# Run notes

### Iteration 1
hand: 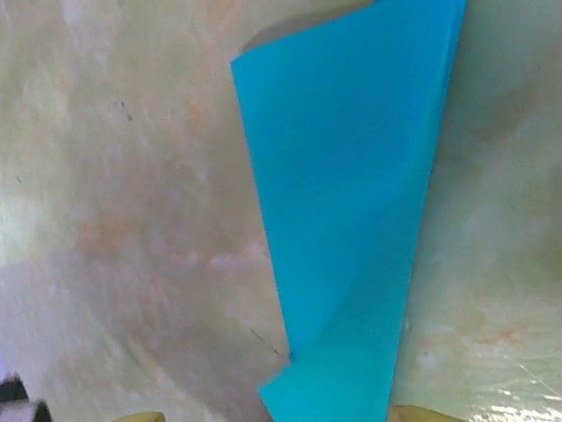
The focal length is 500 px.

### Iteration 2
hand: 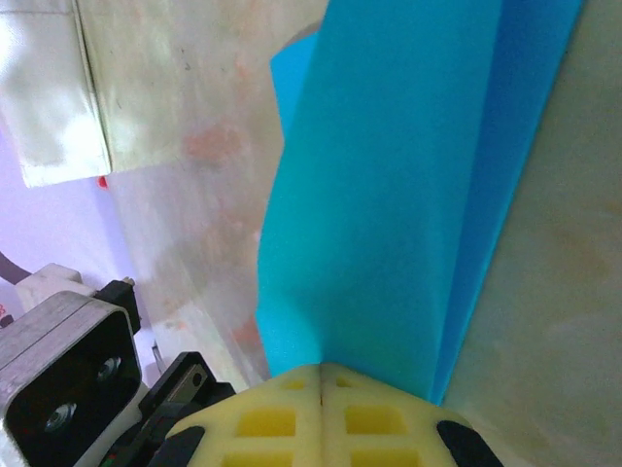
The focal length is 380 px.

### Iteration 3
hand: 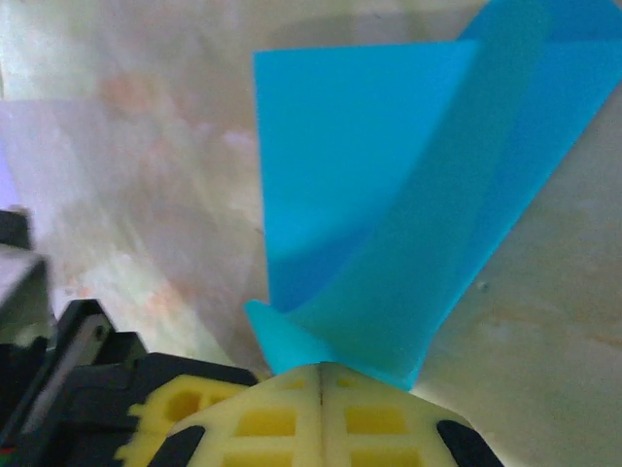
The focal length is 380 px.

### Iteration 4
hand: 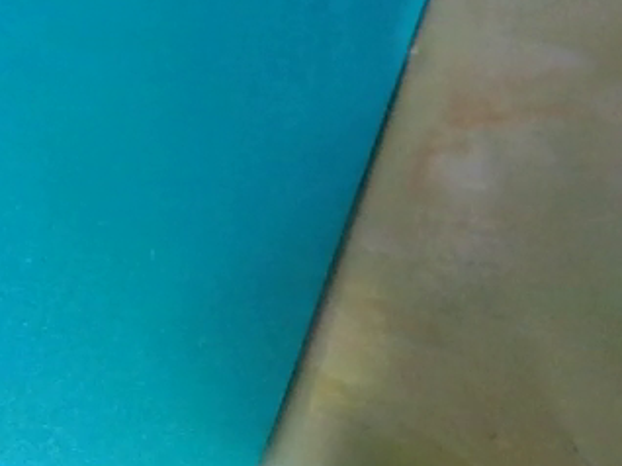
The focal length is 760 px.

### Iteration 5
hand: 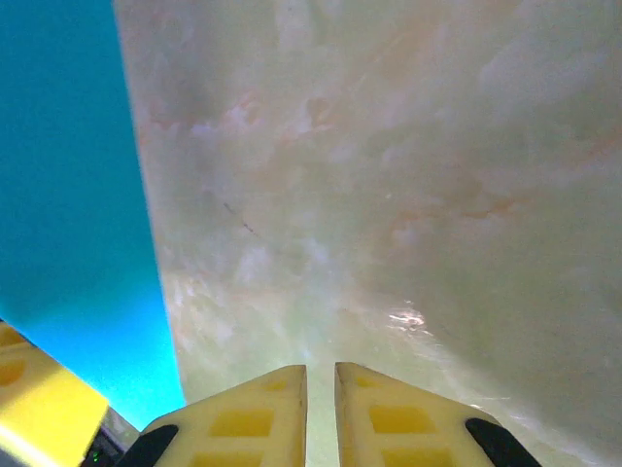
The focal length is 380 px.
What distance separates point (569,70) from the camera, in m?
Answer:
0.067 m
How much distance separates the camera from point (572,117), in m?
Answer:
0.068 m
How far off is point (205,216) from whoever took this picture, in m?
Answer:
0.160 m
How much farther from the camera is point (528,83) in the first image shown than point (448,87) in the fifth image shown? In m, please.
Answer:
0.023 m
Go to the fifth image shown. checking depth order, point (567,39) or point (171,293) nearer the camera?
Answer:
Point (567,39)
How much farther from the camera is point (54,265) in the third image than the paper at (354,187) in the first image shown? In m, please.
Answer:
0.304 m
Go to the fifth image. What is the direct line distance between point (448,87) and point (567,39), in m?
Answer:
0.022 m
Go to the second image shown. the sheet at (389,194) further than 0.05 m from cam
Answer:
Yes
